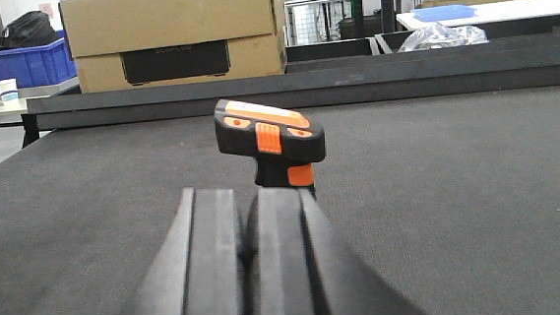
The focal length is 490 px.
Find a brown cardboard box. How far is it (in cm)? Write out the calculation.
Pixel: (207, 30)
Endpoints: (70, 45), (283, 21)
Apparent span = √((283 − 70)² + (45 − 21)²) = 214 px
Physical span ≈ 49.3 cm
Depth = focal length × physical span / apparent span = 490 × 49.3 / 214 = 112.9 cm
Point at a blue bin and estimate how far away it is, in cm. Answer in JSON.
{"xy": [35, 66], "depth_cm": 189.0}
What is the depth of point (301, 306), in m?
0.076
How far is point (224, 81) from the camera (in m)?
1.072
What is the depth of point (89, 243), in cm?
62.1
